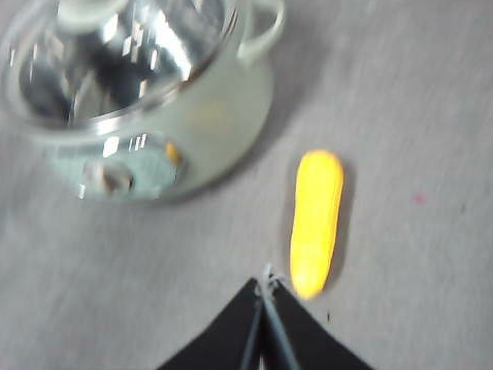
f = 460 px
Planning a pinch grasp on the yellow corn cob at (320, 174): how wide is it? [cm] 3.6
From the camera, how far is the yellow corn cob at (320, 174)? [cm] 40.9
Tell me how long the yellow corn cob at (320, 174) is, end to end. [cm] 13.2
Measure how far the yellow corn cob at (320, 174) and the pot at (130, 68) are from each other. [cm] 23.8
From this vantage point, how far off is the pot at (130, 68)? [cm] 49.1
